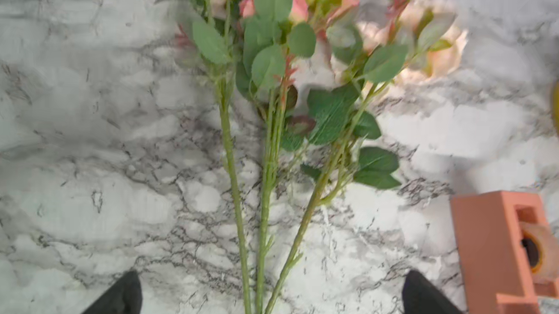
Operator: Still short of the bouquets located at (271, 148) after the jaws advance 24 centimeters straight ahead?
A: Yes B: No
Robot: B
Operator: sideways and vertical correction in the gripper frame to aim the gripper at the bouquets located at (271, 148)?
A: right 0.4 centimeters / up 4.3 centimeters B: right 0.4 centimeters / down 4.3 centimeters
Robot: B
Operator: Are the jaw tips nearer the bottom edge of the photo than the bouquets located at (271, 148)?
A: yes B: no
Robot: A
